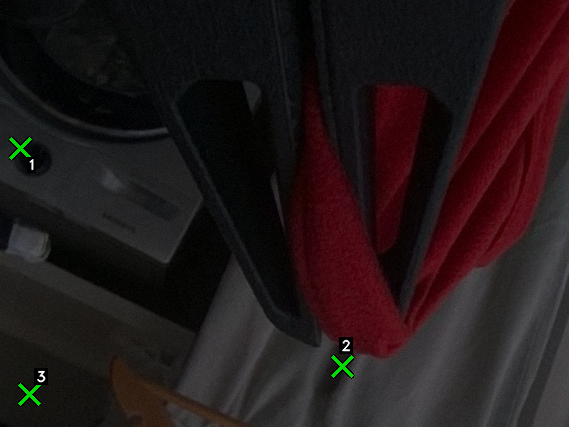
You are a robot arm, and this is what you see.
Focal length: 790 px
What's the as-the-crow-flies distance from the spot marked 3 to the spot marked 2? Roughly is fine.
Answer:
About 1.2 m apart.
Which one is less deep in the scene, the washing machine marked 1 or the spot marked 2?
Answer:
Pretty sure it's the spot marked 2.
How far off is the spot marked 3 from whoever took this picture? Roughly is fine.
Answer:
Estimated at 1.8 m.
